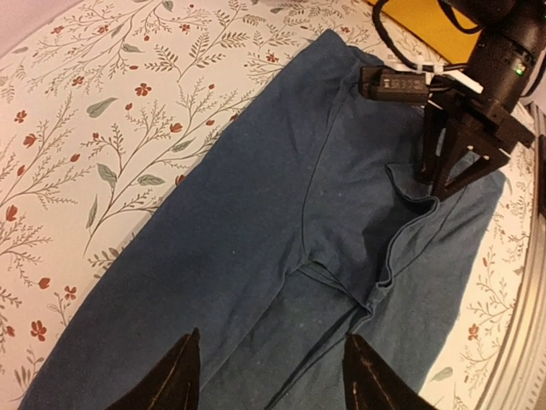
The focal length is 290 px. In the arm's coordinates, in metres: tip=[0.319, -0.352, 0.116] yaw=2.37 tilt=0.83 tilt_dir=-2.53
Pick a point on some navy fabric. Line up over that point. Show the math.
Navy fabric: pixel (279, 248)
Going straight down, the gripper lands at: (241, 328)
Error right in the picture ≈ 0.027 m
Error up in the picture ≈ 0.060 m
Picture right, in the arm's axes = (cos(yaw), sin(yaw)) = (cos(2.37), sin(2.37)) = (-0.717, 0.697)
Picture up, in the arm's axes = (-sin(yaw), cos(yaw)) = (-0.697, -0.717)
Move = error right × picture right + error up × picture up = 0.027 × (-0.717, 0.697) + 0.060 × (-0.697, -0.717) = (-0.061, -0.024) m
Goal = tip + move = (0.319, -0.352) + (-0.061, -0.024) = (0.258, -0.376) m
Length of the move = √((-0.061)² + (-0.024)²) = 0.066 m
Lined up before moving (within 0.02 m)? 0.066 ≥ 0.02, so no
